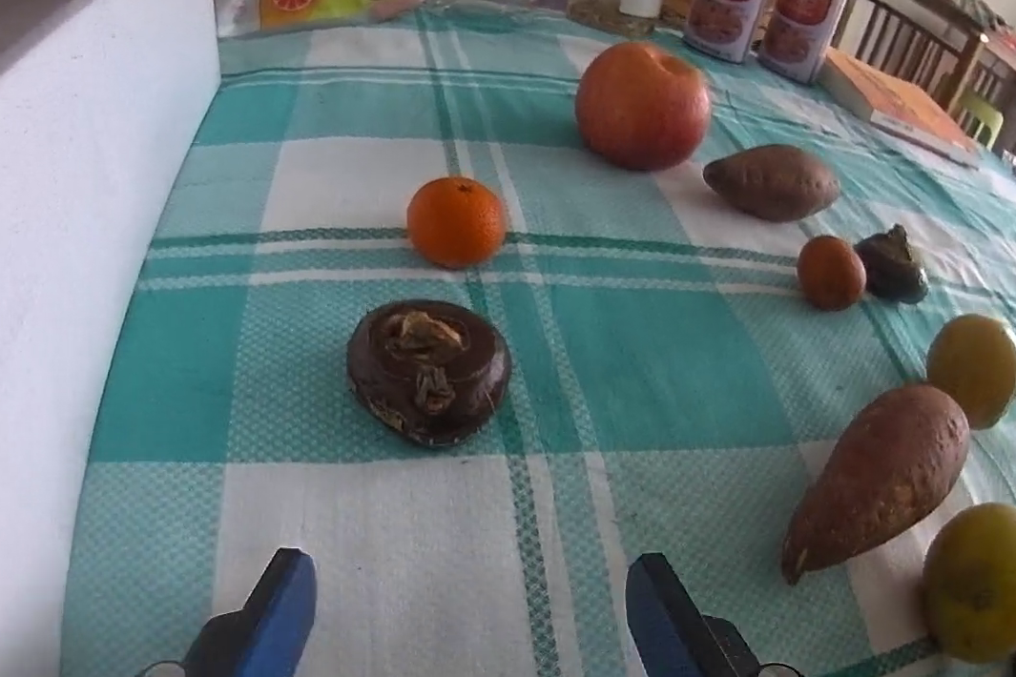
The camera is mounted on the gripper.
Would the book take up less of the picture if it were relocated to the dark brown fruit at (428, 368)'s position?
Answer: No
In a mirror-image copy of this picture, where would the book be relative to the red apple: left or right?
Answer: Left
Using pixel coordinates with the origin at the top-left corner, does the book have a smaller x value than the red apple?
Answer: No
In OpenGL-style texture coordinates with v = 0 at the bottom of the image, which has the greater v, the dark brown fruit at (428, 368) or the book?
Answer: The book
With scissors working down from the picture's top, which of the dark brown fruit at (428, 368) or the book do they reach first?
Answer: The book
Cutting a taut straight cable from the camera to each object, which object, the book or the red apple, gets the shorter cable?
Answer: The red apple
